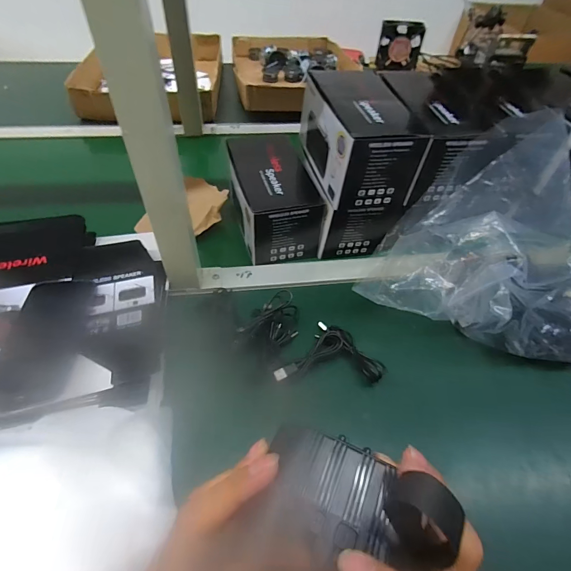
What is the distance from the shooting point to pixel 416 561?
160 mm

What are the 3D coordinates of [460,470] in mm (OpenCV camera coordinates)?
(182, 192, 370)

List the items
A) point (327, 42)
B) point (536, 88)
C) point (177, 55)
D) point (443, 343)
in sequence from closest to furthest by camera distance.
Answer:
point (443, 343) < point (177, 55) < point (536, 88) < point (327, 42)

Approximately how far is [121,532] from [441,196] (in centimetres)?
52.5

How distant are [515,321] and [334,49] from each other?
110.7 cm

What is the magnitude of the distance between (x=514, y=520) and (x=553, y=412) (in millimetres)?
136

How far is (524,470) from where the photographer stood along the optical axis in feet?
1.209

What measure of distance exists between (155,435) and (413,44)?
1243 mm

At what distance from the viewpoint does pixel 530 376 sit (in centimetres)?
44.7

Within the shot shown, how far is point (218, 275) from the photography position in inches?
20.40

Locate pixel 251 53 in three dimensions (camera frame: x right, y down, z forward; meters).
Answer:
(-0.107, -0.740, 1.134)

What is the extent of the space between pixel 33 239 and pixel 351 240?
463 millimetres

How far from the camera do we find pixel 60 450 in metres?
0.327

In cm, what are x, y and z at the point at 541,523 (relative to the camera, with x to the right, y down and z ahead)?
(24.9, 23.1, 34.6)

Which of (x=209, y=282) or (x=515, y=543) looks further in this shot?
(x=209, y=282)

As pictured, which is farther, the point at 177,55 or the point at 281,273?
the point at 177,55

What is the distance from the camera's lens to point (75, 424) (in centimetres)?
33.6

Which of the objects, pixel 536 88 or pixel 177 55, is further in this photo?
pixel 536 88

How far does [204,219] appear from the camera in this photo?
22.30 inches

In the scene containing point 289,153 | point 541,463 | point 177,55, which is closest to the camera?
point 541,463

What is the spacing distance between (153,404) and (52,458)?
0.094 meters

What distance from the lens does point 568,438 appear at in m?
0.397

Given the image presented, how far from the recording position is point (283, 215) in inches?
19.03
